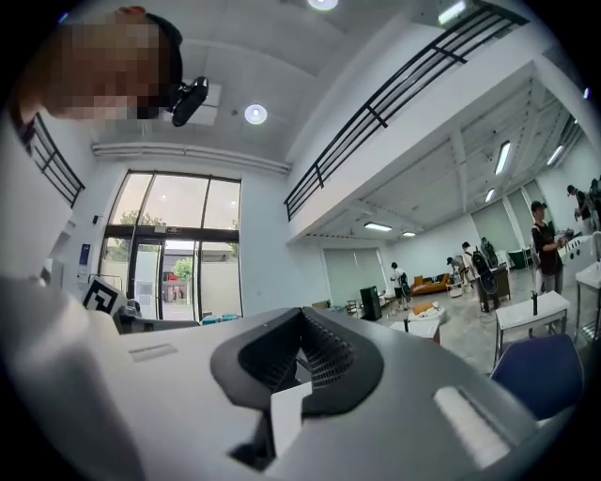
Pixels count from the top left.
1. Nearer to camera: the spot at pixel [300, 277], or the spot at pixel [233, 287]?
The spot at pixel [233, 287].
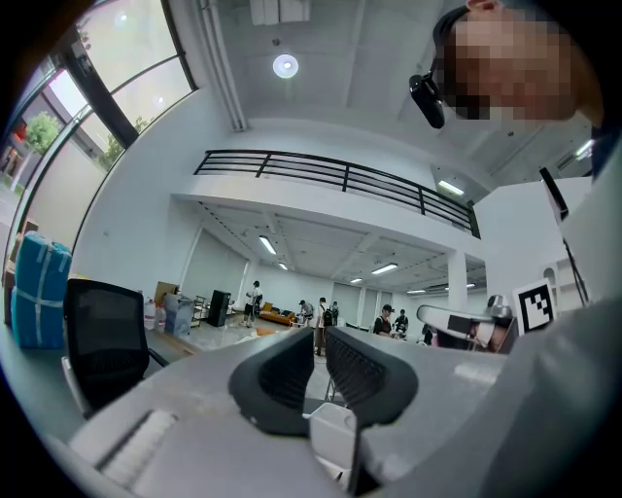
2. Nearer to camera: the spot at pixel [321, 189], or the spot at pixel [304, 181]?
The spot at pixel [321, 189].
